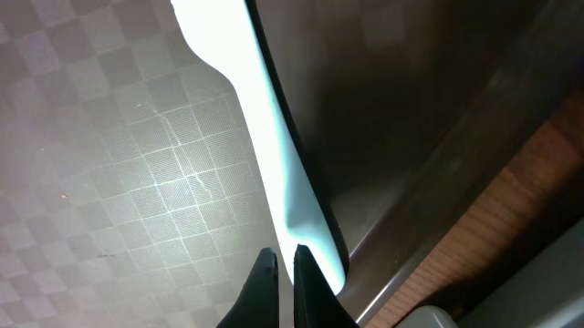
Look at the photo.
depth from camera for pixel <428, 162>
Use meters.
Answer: 0.11
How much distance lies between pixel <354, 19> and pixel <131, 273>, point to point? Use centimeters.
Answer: 14
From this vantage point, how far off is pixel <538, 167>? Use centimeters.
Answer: 11
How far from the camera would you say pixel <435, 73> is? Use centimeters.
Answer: 10
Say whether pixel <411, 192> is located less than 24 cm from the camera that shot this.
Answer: yes
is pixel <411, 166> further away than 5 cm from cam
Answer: yes
